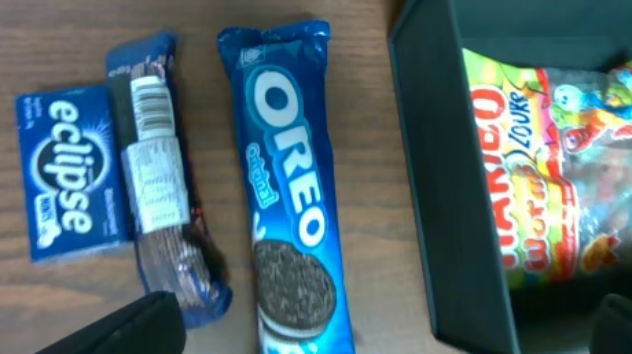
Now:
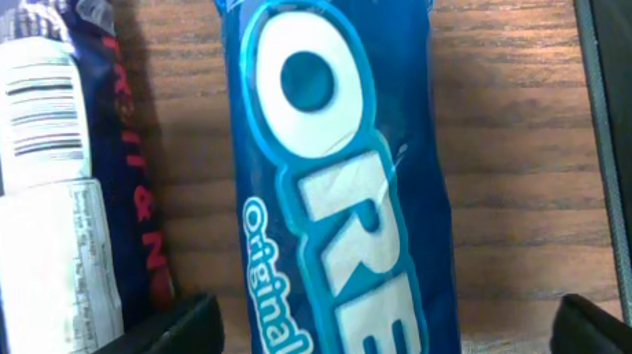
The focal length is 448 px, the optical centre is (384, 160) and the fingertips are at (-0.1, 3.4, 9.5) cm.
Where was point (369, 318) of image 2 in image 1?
[300, 185]
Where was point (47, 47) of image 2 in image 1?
[157, 80]
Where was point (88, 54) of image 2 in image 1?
[170, 84]
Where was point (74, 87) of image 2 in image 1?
[168, 97]
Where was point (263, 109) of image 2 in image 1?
[257, 108]
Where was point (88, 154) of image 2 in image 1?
[174, 126]
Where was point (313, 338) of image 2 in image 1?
[279, 194]
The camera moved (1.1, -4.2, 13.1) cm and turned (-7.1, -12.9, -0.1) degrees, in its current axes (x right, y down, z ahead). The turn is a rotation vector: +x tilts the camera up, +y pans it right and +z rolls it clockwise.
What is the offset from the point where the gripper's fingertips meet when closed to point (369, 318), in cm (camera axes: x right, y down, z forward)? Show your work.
Same point in image 1: (300, 185)
Lens distortion: small
Without the rotation = (300, 185) rotated by (7.1, 12.9, 0.1) degrees = (402, 129)
Disparity in y = 129 − 318 = -189 px
Pixels from centre = 129 − 160 = -31 px
Depth = (focal length × move down − pixels from centre × move ahead) / disparity = (448 × (-4.2) − (-31) × 13.1) / (-189) = (-1881.6 − (-406.1)) / (-189) = -1475.5 / (-189) = 7.8 cm
Right of the camera = (x − centre x) × depth / focal length = (369 − 384) × 7.8 / 448 = -0.3 cm
Down from the camera = (y − centre y) × depth / focal length = (318 − 160) × 7.8 / 448 = 2.8 cm
Offset = (right, down, depth) − fingertips = (-0.3, 2.8, 7.8) − (-0.1, 3.4, 9.5) = (-0.2, -0.6, -1.7) cm
Between the fingers? maybe
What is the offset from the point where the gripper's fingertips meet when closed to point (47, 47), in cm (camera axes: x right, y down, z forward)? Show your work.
Same point in image 1: (157, 80)
Lens distortion: small
Without the rotation = (157, 80) rotated by (7.1, 12.9, 0.1) degrees = (268, 30)
Disparity in x = 268 − 47 = 221 px
Pixels from centre = 268 − 384 = -116 px
Depth = (focal length × move right − pixels from centre × move ahead) / disparity = (448 × 1.1 − (-116) × 13.1) / 221 = (492.8 − (-1519.6)) / 221 = 2012.4 / 221 = 9.1 cm
Right of the camera ≈ -7.0 cm
Down from the camera ≈ -2.3 cm
Offset = (right, down, depth) − fingertips = (-7.0, -2.3, 9.1) − (-0.1, 3.4, 9.5) = (-6.9, -5.7, -0.4) cm
Between the fingers? no
